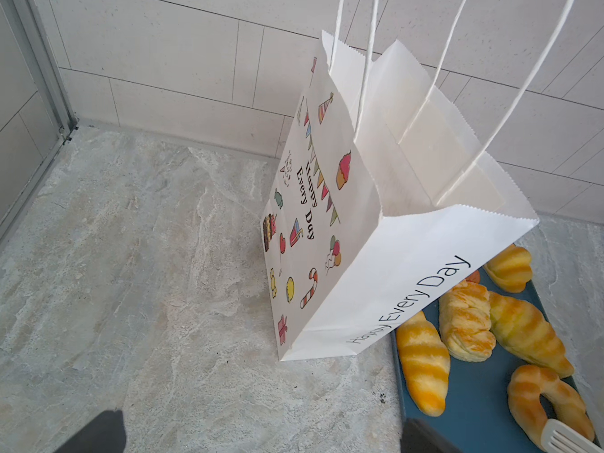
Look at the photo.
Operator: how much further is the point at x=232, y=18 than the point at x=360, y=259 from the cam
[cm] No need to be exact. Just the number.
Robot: 25
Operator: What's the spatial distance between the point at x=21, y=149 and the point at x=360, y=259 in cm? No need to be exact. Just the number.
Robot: 57
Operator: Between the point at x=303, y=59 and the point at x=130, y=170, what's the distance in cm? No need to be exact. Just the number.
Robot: 33
